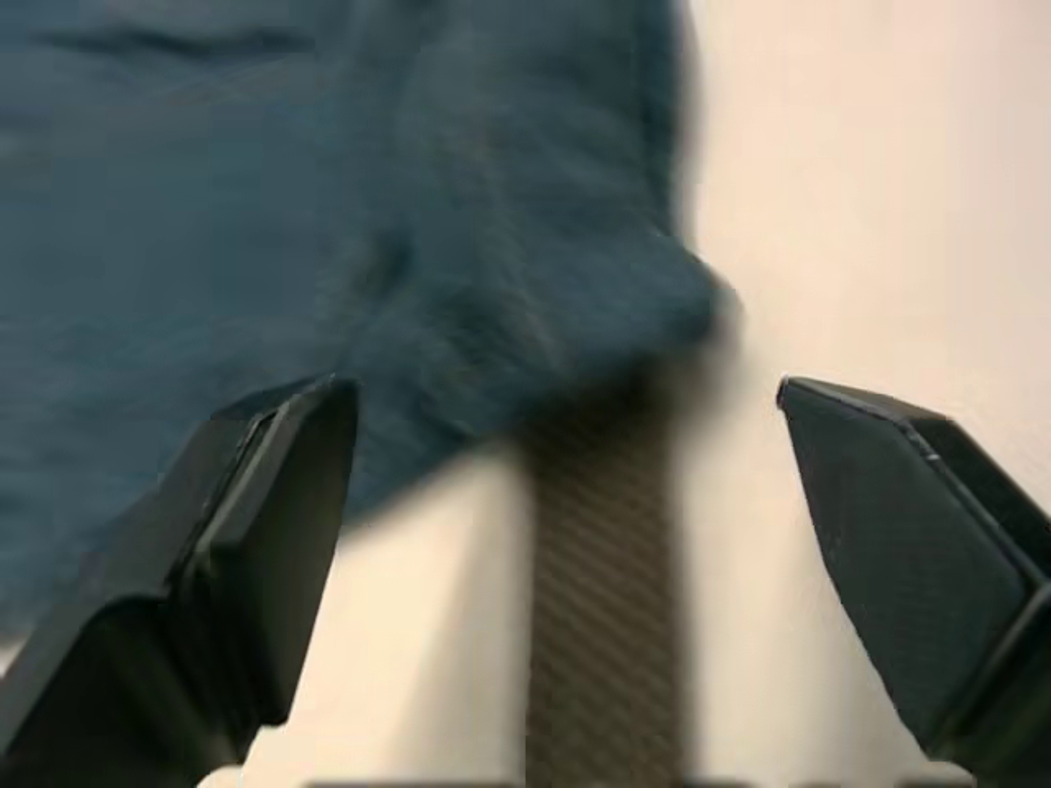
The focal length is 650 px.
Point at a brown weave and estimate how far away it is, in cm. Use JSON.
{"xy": [603, 668], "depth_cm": 10.7}
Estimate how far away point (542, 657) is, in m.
0.110
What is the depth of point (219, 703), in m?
0.064
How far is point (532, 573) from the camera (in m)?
0.115
